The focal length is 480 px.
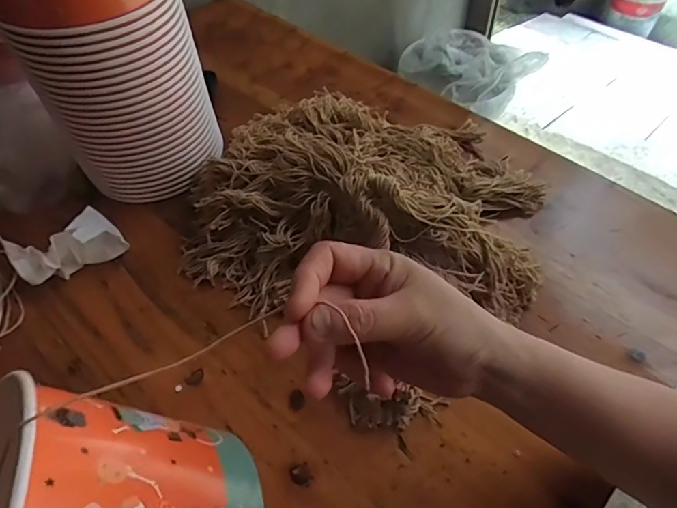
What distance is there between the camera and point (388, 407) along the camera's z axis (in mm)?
393

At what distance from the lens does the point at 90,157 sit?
0.511 meters

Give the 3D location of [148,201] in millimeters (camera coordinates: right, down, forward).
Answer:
(-217, -59, 543)

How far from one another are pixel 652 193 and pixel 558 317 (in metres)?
1.257

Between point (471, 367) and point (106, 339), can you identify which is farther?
point (106, 339)

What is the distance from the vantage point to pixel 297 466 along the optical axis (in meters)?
0.377

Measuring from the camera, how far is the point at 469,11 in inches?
58.59

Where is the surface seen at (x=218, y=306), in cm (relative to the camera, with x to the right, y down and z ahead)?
(-11.6, 5.0, 46.1)

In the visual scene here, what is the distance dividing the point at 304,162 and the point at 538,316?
0.874 feet

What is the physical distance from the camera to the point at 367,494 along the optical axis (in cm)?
36.3

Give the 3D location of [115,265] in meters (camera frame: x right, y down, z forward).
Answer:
(-0.232, 0.012, 0.495)

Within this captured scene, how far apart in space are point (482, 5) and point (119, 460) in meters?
1.571

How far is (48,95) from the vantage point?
0.453 metres

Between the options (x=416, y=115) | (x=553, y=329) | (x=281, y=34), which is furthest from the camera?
(x=281, y=34)

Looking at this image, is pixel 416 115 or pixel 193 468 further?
pixel 416 115

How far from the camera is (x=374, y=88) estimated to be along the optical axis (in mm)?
670

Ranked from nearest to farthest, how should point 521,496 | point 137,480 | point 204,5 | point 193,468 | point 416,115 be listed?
1. point 137,480
2. point 193,468
3. point 521,496
4. point 416,115
5. point 204,5

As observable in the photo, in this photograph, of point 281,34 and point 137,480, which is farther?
point 281,34

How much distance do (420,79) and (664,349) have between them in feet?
3.160

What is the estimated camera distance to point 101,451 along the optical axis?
0.753 ft

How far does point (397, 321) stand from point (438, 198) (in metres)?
0.212

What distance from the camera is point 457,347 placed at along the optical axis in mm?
241

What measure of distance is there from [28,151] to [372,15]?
87.2 centimetres
